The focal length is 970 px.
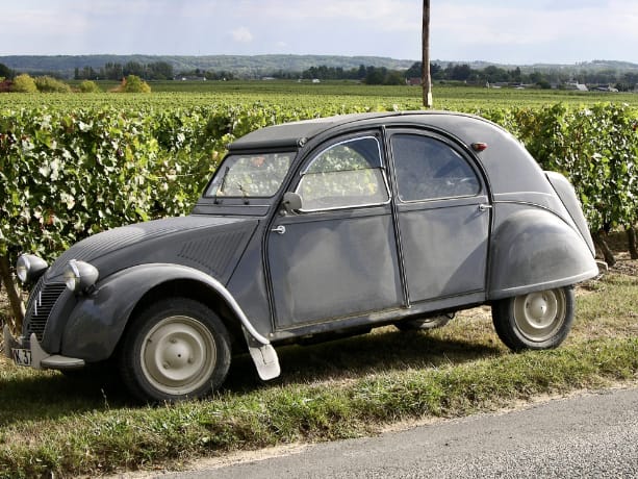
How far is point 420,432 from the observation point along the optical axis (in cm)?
584

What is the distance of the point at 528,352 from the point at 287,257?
6.99 feet

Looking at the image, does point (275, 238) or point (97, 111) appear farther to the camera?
point (97, 111)

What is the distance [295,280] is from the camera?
674 centimetres

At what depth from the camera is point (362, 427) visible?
5.97 metres

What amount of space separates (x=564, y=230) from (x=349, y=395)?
8.56 ft

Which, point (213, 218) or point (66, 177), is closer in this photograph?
point (213, 218)

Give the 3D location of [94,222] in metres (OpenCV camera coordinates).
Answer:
(-2.29, -0.17, 9.98)

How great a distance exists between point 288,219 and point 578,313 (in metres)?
3.86

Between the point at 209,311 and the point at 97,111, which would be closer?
the point at 209,311

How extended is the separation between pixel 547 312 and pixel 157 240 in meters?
3.32

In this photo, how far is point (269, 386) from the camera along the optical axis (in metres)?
6.92

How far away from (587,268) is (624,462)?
10.0 feet

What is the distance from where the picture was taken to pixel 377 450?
5.49 m

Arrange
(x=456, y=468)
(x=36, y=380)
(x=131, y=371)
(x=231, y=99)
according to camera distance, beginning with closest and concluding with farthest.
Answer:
(x=456, y=468) → (x=131, y=371) → (x=36, y=380) → (x=231, y=99)

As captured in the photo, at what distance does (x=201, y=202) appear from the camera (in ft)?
25.2

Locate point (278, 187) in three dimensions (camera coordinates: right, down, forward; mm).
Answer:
(-288, -366, 6915)

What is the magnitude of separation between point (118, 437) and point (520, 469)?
223 centimetres

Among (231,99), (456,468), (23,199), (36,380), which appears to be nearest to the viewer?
(456,468)

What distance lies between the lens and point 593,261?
8064mm

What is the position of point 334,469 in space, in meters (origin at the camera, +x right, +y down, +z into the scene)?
(0.08, 1.22, 5.17)

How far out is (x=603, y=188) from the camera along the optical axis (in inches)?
547

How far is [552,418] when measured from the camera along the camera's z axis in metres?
6.01
